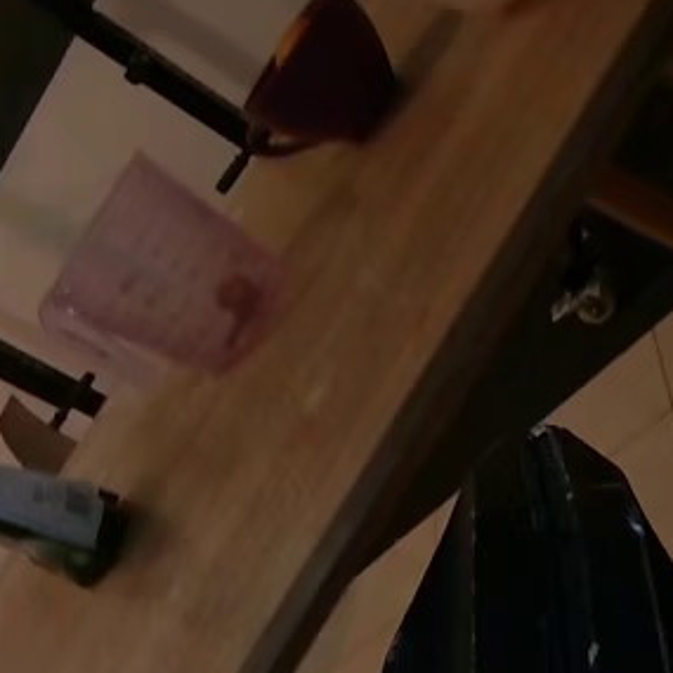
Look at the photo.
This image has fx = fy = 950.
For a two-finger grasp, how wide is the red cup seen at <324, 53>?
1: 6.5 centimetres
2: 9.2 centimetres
1
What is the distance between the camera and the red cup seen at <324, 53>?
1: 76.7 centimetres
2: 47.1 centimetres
2
